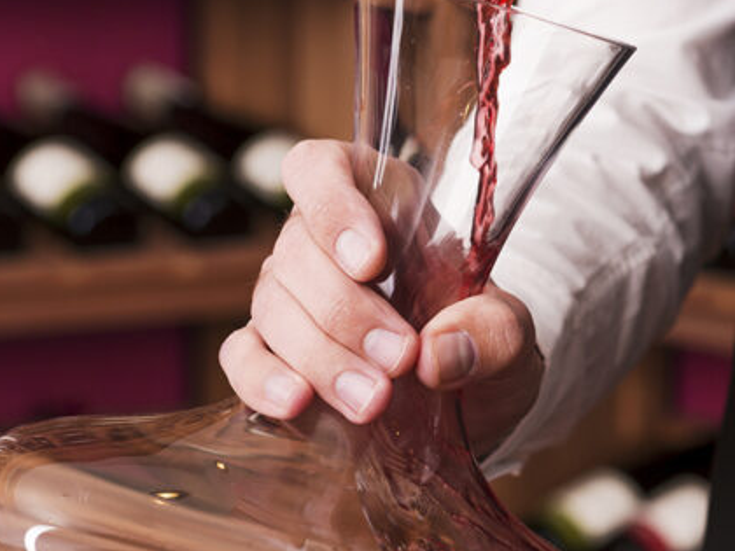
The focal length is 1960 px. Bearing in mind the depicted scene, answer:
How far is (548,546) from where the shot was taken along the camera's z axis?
61 centimetres

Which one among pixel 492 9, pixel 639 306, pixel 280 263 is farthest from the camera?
pixel 639 306

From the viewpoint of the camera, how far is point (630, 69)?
3.41 feet

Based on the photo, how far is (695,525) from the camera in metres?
2.03

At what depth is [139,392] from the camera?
2509 mm

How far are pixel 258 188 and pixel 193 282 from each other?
0.13m

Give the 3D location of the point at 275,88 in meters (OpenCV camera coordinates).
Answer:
(-0.12, -0.24, 2.53)

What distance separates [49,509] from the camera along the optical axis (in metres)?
0.59

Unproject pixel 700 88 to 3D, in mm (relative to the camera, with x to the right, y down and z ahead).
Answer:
(181, -102, 1058)

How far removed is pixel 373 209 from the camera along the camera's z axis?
0.59 metres

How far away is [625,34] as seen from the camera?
1050 millimetres

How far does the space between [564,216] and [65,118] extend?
4.64 feet

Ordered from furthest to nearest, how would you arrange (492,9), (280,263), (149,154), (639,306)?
(149,154) → (639,306) → (280,263) → (492,9)

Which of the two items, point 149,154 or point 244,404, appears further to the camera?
point 149,154

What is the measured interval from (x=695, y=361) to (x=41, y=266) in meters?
0.95

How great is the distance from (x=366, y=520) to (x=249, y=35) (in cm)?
197

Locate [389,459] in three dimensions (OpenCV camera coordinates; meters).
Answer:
(0.01, 0.06, 0.59)

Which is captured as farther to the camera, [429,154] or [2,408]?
[2,408]

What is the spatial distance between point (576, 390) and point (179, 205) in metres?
1.30

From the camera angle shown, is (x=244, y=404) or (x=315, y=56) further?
(x=315, y=56)

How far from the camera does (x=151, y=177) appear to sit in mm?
2190

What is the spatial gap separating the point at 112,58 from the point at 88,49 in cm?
3

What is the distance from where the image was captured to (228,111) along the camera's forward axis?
2.49 metres
